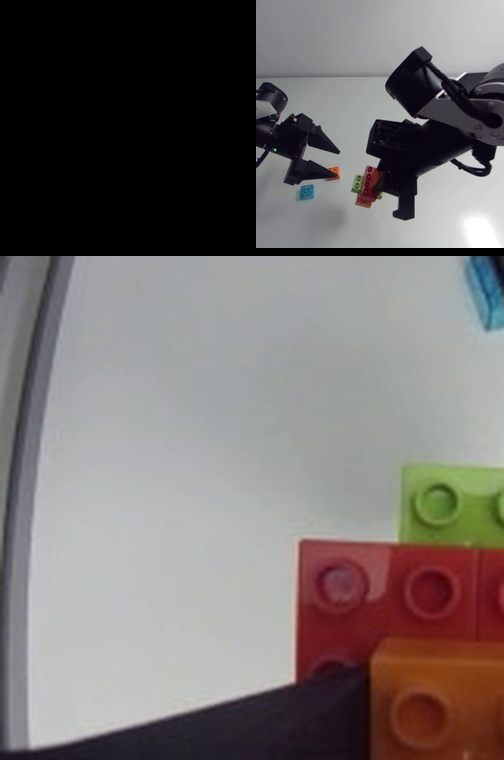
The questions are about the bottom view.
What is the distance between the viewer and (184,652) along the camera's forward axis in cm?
27.8

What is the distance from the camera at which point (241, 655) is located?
0.896 ft

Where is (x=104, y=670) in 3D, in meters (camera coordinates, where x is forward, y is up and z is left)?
(0.283, -0.065, 0.063)

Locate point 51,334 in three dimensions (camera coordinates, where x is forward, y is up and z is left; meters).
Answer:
(0.337, 0.082, 0.104)

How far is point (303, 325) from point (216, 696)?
166mm

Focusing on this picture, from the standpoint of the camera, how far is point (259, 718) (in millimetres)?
77

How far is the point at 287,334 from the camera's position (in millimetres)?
317

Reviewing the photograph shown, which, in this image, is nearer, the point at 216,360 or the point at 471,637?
the point at 471,637

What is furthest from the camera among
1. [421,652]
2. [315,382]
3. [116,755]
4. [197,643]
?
[315,382]

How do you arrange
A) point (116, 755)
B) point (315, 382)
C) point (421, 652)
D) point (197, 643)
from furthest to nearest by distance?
point (315, 382)
point (197, 643)
point (421, 652)
point (116, 755)

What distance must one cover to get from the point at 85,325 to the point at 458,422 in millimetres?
190

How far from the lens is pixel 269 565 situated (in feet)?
0.93

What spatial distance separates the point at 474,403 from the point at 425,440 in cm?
2.8

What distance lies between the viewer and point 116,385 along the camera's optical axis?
32.8 centimetres

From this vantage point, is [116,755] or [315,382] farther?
[315,382]

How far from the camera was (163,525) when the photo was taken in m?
0.30

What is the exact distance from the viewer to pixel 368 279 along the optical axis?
1.049 ft

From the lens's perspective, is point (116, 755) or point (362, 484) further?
point (362, 484)

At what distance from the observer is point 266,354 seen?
0.32 m

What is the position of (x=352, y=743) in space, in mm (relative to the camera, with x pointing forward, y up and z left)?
(93, -32, -13)

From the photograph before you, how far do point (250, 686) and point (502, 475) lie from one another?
16.0 cm

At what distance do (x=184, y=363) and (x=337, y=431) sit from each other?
0.266 ft

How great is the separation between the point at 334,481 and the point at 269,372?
6.1 cm
